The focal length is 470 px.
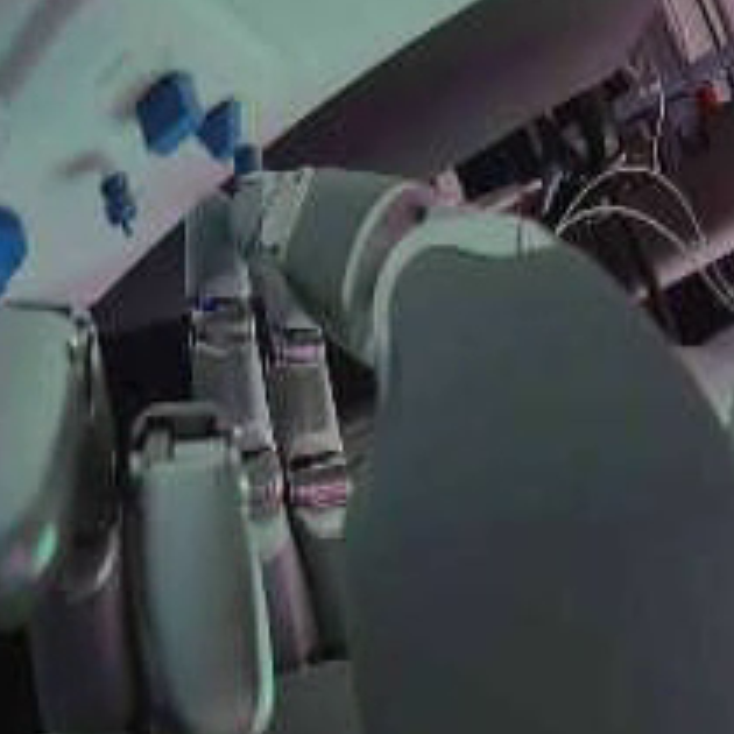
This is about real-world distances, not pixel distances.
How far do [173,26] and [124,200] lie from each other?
0.245 ft

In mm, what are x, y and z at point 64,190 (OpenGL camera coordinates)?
(-134, 63, -180)

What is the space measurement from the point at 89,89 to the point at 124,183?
0.06 meters

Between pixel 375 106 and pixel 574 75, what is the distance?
0.30 m

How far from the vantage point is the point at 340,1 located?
0.562ft

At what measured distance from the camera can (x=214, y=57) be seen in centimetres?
16.3

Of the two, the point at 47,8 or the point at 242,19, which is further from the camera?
the point at 242,19

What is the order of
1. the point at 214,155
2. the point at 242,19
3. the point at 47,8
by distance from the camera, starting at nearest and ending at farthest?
the point at 47,8 → the point at 242,19 → the point at 214,155

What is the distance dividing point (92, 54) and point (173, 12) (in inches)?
1.10

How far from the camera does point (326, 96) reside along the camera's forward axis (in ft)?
0.81

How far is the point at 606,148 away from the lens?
62.9 cm

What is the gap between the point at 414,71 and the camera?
0.28 m

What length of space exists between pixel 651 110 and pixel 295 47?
58.91 inches

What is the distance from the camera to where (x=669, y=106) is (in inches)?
50.11

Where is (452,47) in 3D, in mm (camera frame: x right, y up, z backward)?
(53, 163, -271)

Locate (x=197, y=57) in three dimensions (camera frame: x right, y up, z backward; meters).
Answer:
(-0.065, 0.093, -0.158)

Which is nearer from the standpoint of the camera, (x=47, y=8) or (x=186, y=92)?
(x=47, y=8)

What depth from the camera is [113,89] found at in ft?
0.47

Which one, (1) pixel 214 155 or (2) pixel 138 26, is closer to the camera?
(2) pixel 138 26

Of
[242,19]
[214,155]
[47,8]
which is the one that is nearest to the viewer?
[47,8]

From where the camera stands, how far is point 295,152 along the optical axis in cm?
30.6

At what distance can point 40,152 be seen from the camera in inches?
5.78

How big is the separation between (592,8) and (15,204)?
38.8 centimetres
